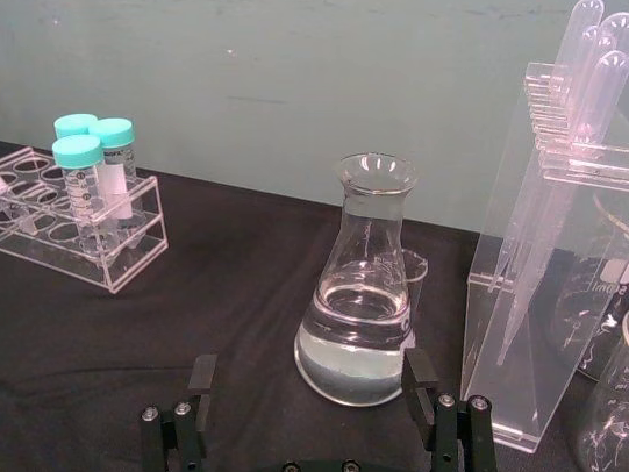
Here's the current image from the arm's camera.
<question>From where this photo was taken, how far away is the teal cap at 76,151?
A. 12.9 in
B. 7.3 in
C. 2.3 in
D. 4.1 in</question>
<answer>A</answer>
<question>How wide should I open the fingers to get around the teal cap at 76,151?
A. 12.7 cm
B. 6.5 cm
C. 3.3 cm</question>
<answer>C</answer>
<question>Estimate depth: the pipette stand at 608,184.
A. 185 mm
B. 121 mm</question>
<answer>A</answer>
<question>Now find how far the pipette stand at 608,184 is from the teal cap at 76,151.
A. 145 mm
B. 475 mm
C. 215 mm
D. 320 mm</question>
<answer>D</answer>
